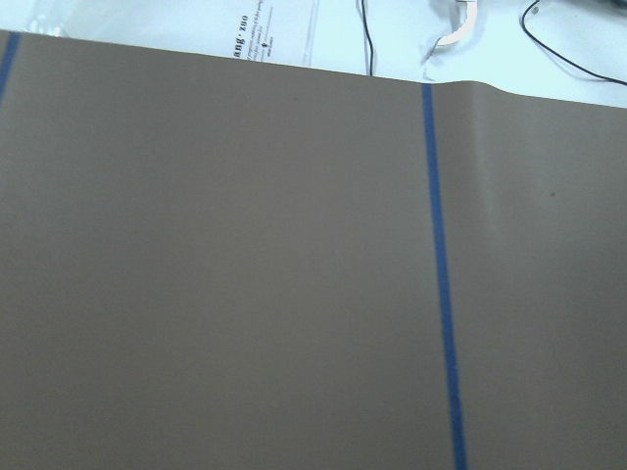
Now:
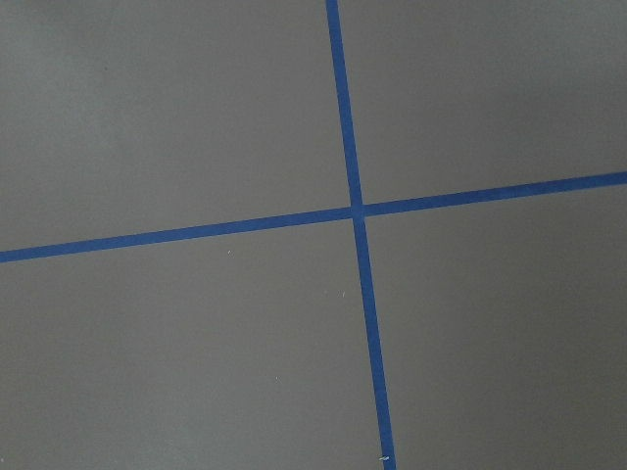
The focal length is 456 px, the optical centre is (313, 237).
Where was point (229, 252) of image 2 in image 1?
out of view
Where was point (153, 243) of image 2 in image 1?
out of view
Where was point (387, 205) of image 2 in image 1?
out of view
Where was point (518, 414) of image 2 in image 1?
out of view
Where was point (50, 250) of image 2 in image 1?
out of view
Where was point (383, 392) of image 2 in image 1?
out of view
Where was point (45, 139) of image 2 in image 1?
out of view
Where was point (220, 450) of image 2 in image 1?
out of view
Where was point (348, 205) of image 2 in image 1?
out of view
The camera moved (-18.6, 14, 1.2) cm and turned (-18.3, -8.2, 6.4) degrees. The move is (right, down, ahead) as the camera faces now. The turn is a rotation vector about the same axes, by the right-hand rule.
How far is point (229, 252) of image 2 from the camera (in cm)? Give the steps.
In image 1: out of view, so can't triangulate
Estimated depth ≈ 39.2 cm
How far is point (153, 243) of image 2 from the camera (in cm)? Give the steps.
In image 1: out of view, so can't triangulate
Estimated depth ≈ 40.0 cm
